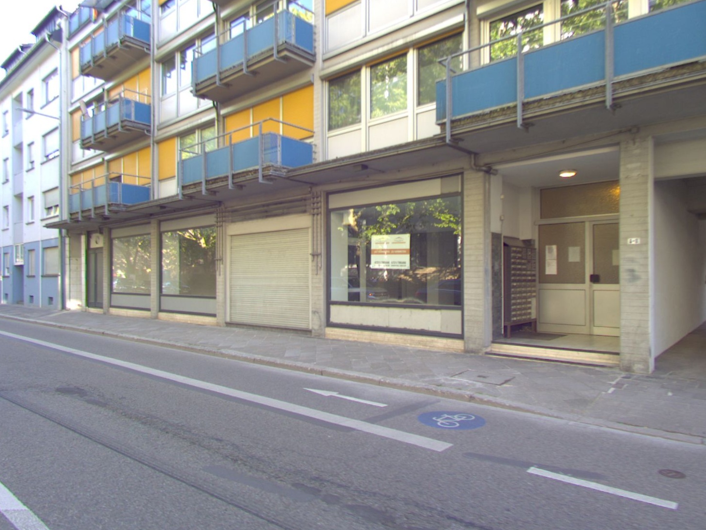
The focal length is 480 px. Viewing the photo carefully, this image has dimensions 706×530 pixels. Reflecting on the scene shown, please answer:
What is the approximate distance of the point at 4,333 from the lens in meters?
14.6

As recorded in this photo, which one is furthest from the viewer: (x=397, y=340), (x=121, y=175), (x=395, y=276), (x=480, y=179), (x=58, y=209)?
(x=58, y=209)

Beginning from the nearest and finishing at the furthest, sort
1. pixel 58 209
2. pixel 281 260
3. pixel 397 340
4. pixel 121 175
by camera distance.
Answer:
1. pixel 397 340
2. pixel 281 260
3. pixel 121 175
4. pixel 58 209

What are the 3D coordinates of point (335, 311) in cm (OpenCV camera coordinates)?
(-40, 104, 1110)

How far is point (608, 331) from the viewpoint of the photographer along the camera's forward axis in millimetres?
9578

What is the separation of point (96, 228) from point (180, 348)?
11615 mm

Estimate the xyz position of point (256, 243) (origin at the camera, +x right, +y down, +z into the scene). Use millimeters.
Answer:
(-2611, -567, 13061)

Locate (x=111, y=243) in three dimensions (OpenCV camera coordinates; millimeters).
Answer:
(-9671, -814, 19149)

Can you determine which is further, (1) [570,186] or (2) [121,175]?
(2) [121,175]

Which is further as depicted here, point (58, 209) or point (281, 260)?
point (58, 209)

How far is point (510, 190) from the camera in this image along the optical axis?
10128 mm

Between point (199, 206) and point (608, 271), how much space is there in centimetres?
1105

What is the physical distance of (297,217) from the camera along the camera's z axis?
11969 millimetres

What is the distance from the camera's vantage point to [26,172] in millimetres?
25988

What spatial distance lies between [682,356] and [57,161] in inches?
991

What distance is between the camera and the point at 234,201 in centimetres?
1353

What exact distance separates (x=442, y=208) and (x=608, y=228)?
3.29 m

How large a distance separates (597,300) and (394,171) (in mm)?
4796

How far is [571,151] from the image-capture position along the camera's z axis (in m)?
7.85

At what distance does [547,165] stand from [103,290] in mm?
17380

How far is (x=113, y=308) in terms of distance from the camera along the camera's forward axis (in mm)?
18690

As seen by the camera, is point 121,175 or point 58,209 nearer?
point 121,175

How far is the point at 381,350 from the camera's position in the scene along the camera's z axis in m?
9.53
